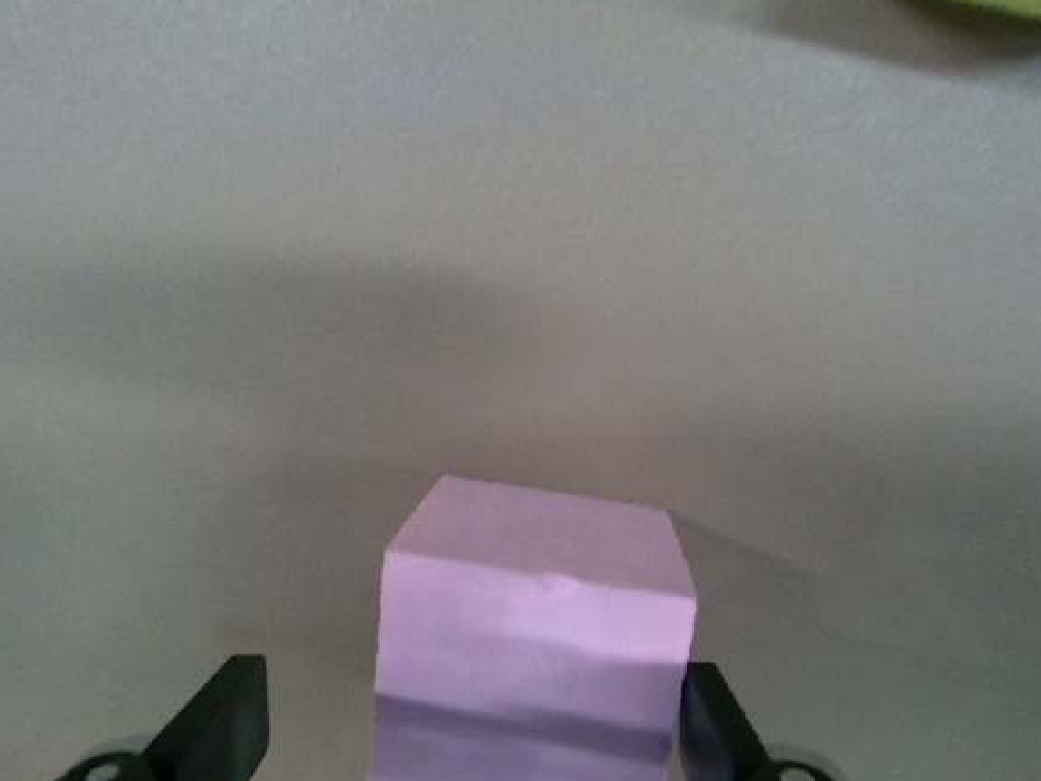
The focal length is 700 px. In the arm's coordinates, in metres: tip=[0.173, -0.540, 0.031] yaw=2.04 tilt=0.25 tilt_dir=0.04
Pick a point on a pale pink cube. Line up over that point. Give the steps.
Pale pink cube: pixel (532, 666)
Where the gripper would land: (474, 695)
Gap right in the picture ≈ 0.017 m
Gap up in the picture ≈ 0.026 m
Picture right, in the arm's axes = (cos(yaw), sin(yaw)) = (cos(2.04), sin(2.04)) = (-0.452, 0.892)
Picture up, in the arm's axes = (-sin(yaw), cos(yaw)) = (-0.892, -0.452)
Move = gap right × picture right + gap up × picture up = 0.017 × (-0.452, 0.892) + 0.026 × (-0.892, -0.452) = (-0.031, 0.003) m
Goal = tip + move = (0.173, -0.540) + (-0.031, 0.003) = (0.142, -0.537) m
Length of the move = √((-0.031)² + 0.003²) = 0.031 m
Lined up before the move (within 0.02 m)? 0.031 ≥ 0.02, so no
